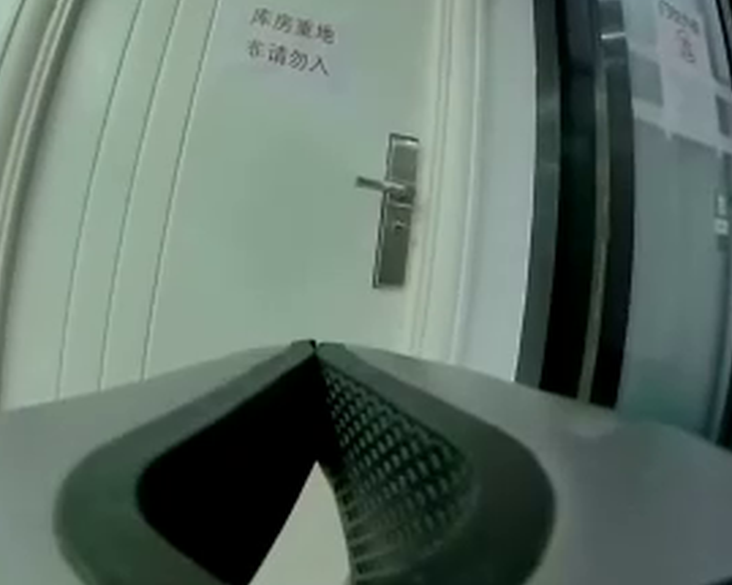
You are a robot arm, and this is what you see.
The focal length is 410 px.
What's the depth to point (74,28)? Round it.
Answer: About 59 centimeters.
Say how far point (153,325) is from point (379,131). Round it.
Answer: approx 62 centimeters
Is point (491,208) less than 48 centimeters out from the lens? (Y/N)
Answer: N
